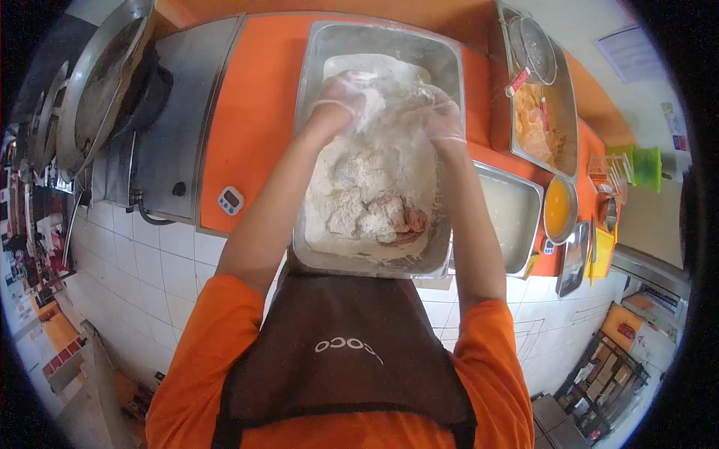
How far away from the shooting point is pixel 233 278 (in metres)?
0.27

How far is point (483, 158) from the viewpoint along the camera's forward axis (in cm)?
56.2

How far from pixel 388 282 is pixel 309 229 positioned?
0.674 feet

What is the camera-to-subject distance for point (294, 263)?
42.6cm

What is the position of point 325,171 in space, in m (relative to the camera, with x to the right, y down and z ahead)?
(-0.048, -0.117, 0.509)

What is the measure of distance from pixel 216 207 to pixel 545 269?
1.12 m

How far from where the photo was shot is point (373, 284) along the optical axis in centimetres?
41.3

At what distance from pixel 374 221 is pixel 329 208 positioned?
0.10m

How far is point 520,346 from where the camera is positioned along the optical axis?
6.205ft

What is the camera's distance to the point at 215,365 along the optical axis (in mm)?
172

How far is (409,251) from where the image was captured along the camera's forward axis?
0.53 m

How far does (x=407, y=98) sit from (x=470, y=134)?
33.8 centimetres

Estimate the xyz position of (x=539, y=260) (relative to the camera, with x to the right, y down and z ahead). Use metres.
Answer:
(0.698, 0.136, 0.607)

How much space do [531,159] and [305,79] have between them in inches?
21.40

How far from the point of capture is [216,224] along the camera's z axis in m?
0.54

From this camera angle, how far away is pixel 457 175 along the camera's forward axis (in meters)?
0.32

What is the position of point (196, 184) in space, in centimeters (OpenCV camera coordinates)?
(-40.6, -10.4, 52.1)
